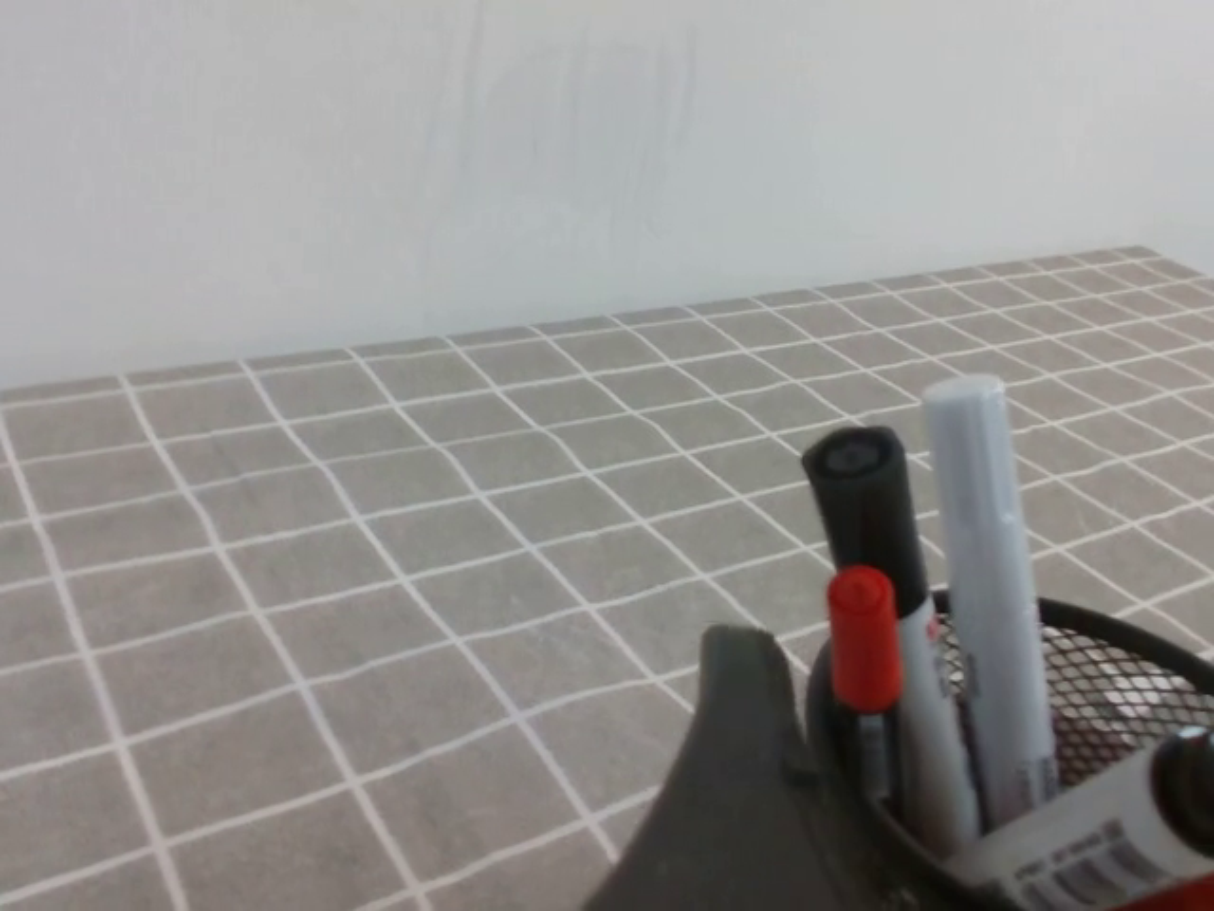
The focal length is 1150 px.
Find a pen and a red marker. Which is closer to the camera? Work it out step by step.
Pen: pixel (993, 596), depth ≈ 20.9 cm
Red marker: pixel (865, 663), depth ≈ 16.8 cm
Depths: 16.8 < 20.9
Answer: red marker
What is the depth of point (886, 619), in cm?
16.4
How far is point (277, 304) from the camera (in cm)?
51.0
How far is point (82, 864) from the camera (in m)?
0.27
